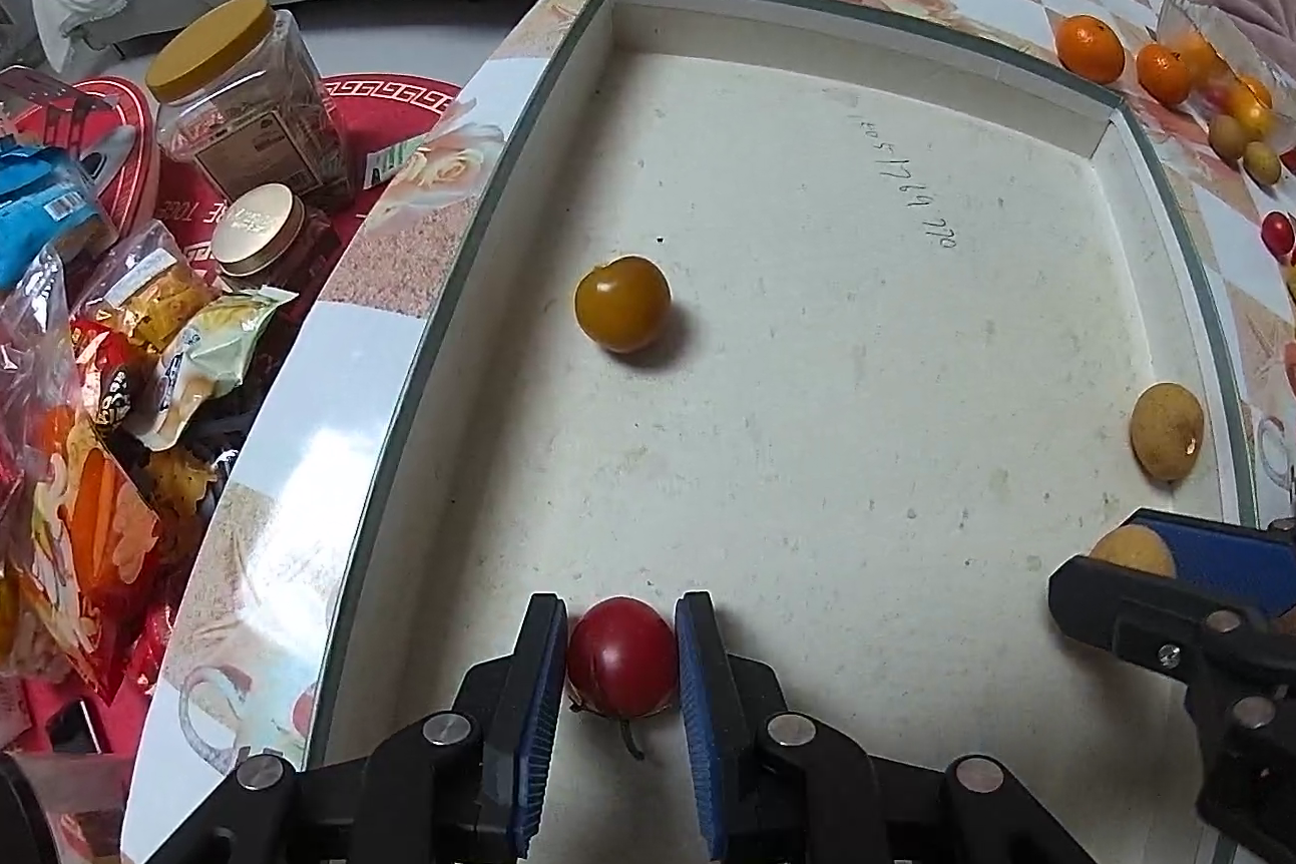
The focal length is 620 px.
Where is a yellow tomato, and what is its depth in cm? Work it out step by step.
Location: (620, 303)
Edges: (577, 324), (669, 288)
Span in pixels = √((669 - 577)² + (324 - 288)²) = 99 px
True span ≈ 2.3 cm
Depth = focal length × true span / span in pixels = 620 × 2.3 / 99 = 14.4 cm
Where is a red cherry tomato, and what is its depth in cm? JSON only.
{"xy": [620, 656], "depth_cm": 11.1}
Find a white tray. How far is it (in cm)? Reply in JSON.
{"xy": [816, 29], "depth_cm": 18.1}
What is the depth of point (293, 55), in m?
0.341
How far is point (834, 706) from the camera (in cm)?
12.2
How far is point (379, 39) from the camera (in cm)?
110.8
